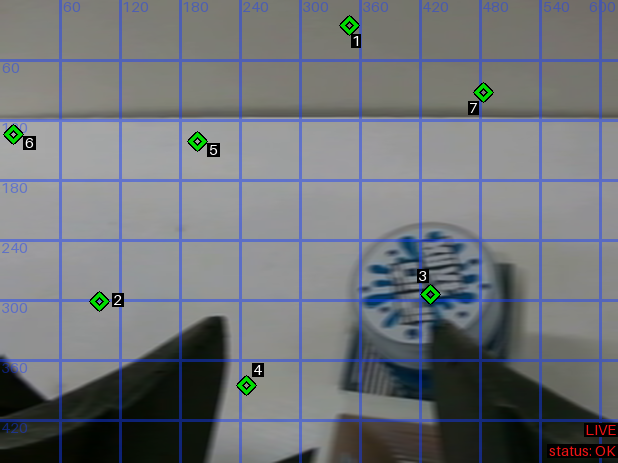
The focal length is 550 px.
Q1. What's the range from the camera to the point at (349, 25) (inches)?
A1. 17.5

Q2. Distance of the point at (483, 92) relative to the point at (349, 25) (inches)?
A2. 4.8

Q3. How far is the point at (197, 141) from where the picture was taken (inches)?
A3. 22.8

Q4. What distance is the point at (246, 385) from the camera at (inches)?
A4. 15.3

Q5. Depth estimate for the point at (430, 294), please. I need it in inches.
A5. 8.8

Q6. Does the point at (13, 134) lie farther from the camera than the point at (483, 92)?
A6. Yes

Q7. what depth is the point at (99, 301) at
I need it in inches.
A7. 19.2

